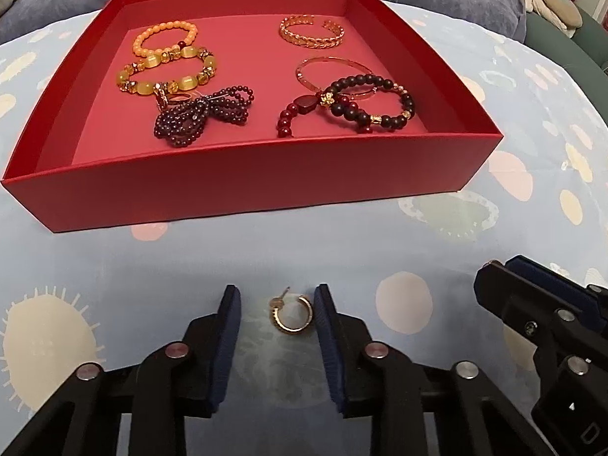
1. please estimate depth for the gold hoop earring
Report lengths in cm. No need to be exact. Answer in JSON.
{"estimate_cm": 12}
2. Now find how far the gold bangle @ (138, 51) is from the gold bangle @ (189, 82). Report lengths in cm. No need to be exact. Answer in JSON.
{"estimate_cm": 8}
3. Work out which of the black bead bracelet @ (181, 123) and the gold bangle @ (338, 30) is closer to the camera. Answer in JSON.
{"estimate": "black bead bracelet"}
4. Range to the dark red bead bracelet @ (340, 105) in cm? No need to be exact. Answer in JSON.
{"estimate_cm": 17}
